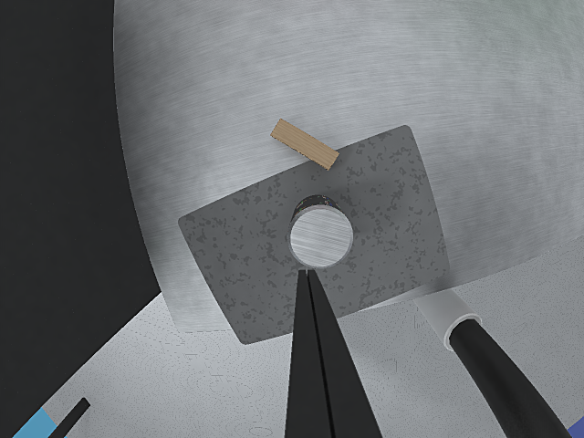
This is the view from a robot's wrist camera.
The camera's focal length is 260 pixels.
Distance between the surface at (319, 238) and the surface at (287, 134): 152 mm
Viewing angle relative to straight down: 12 degrees
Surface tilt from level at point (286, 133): 0 degrees
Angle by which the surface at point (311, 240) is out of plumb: 90 degrees
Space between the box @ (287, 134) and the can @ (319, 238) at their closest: 37 mm
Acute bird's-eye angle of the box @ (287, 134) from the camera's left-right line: 31 degrees
